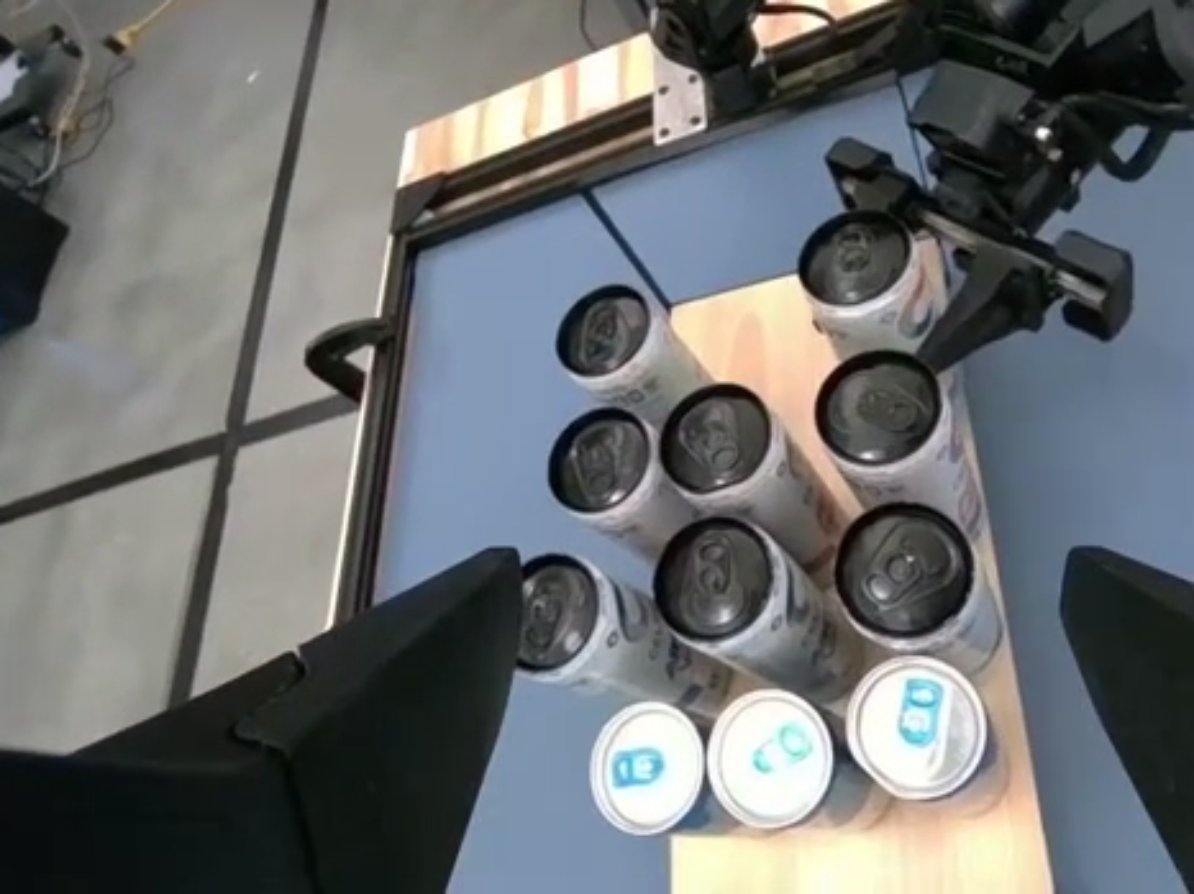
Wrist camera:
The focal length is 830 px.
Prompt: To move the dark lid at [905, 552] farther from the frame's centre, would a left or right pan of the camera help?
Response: left

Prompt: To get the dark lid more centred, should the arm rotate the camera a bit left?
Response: no

